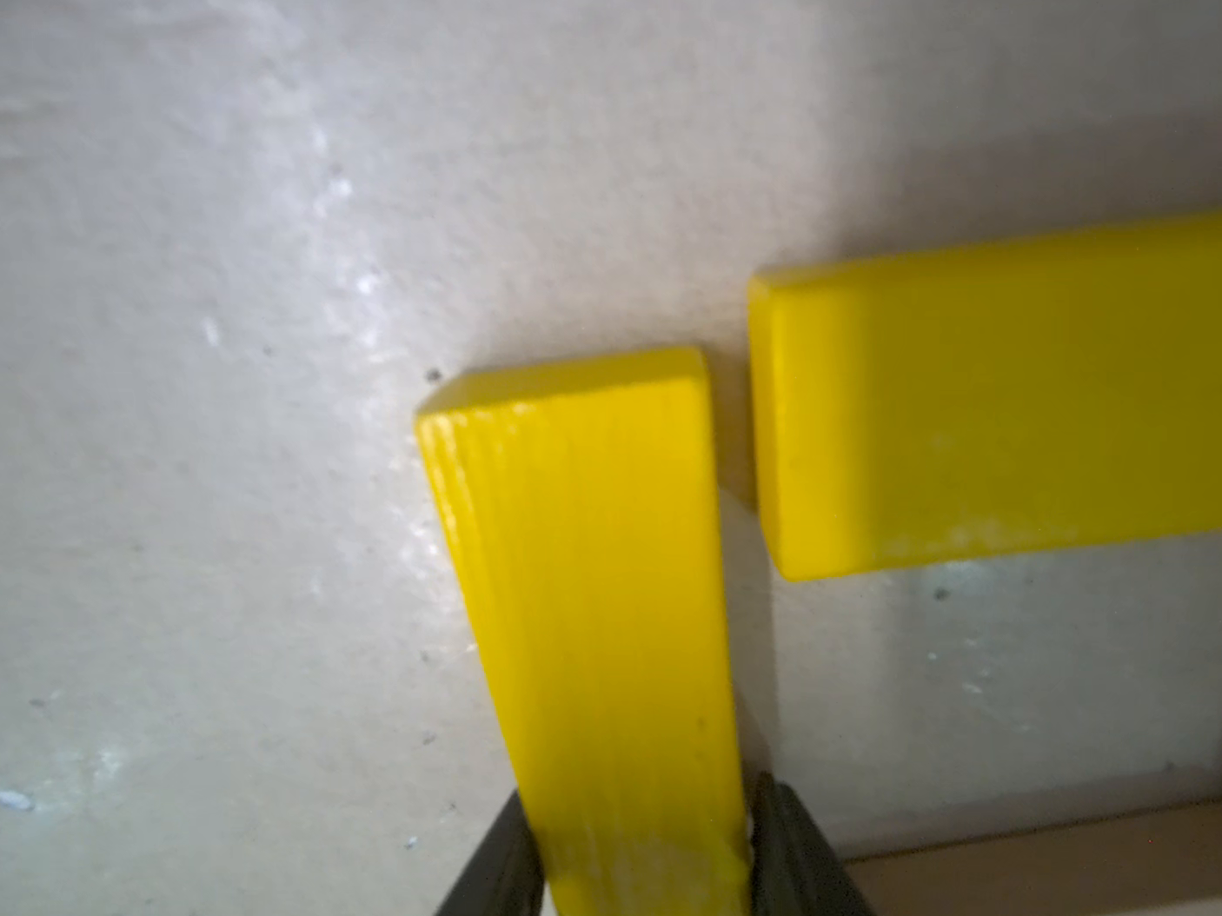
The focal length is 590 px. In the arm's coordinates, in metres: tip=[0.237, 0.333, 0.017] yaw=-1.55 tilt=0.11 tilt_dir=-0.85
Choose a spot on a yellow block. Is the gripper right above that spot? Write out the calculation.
Yellow block: at (566, 451)
Going straight down, the gripper lands at: (656, 832)
Offset right in the image: about -0.011 m
Offset up in the image: about 0.063 m
Image right, in the arm's axes = (cos(yaw), sin(yaw)) = (cos(-1.55), sin(-1.55)) = (0.021, -1.000)
Image up, in the arm's axes = (-sin(yaw), cos(yaw)) = (1.000, 0.021)
Move = offset right * image right + offset up * image up = -0.011 * (0.021, -1.000) + 0.063 * (1.000, 0.021) = (0.063, 0.012) m
New position = tip + move = (0.237, 0.333) + (0.063, 0.012) = (0.300, 0.345) m
Distance to move = sqrt(0.063^2 + 0.012^2) = 0.064 m
Lined up (within 0.02 m)? 0.064 >= 0.02, so no
